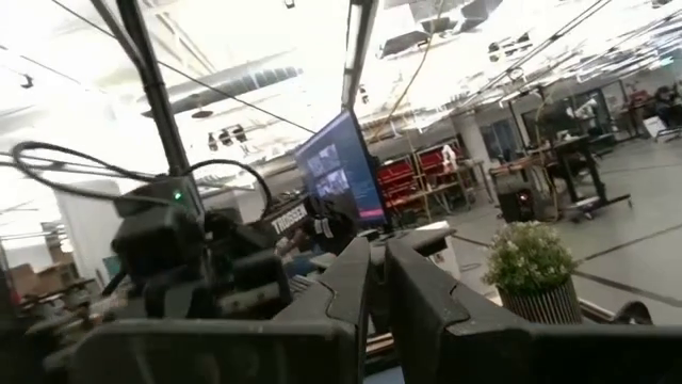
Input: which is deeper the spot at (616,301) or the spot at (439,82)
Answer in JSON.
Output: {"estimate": "spot at (439,82)"}
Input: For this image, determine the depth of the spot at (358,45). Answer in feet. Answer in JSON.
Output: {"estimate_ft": 8.9}
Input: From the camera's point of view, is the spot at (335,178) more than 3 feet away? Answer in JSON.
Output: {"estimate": true}
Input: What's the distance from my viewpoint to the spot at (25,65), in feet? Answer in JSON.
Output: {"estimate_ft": 9.7}
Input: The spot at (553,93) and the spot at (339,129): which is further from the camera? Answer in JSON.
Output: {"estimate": "spot at (553,93)"}
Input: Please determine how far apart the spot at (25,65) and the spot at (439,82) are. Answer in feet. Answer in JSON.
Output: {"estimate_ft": 15.4}
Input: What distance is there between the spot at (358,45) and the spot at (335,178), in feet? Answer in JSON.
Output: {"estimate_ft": 5.5}
